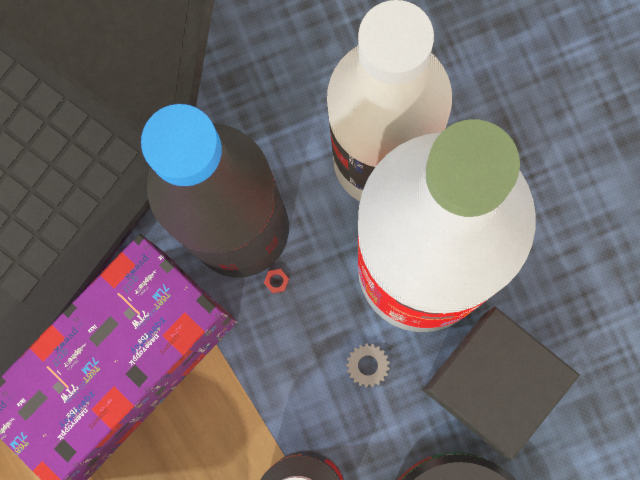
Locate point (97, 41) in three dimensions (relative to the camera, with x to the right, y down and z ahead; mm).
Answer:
(-122, -109, 620)

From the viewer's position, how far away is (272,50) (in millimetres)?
691

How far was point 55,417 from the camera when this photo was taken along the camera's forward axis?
0.591 metres

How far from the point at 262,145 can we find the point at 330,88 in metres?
0.149

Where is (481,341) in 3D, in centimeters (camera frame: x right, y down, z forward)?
(8.6, 5.4, 60.5)

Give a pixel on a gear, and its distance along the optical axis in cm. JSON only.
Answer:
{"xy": [375, 355], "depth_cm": 65.7}

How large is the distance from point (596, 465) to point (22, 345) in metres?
0.339

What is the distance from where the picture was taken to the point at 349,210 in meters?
0.676

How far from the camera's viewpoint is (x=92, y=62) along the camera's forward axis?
0.642 meters

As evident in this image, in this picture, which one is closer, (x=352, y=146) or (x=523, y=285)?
(x=352, y=146)

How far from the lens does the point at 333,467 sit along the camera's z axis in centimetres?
61.4

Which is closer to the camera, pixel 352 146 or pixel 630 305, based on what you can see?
pixel 352 146

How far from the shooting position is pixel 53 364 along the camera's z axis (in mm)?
595

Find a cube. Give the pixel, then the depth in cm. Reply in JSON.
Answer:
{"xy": [501, 382], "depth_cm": 60.2}

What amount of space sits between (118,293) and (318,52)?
0.200 m

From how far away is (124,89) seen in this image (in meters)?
0.642

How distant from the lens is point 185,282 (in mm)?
599

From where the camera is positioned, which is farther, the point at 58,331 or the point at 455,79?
the point at 455,79

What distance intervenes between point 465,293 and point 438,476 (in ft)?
0.598
